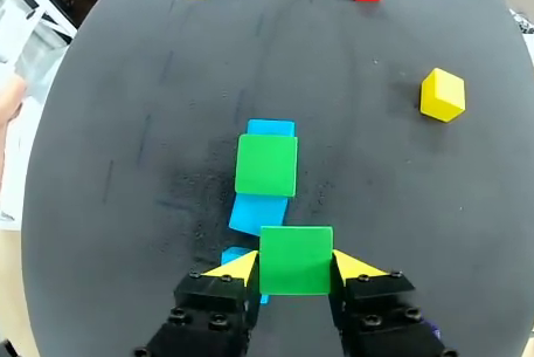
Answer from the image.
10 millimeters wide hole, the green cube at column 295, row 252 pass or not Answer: no
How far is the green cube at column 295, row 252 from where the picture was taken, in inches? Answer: 3.8 inches
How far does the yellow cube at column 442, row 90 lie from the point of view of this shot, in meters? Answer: 0.162 meters
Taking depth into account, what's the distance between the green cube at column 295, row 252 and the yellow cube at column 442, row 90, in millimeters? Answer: 162 millimeters
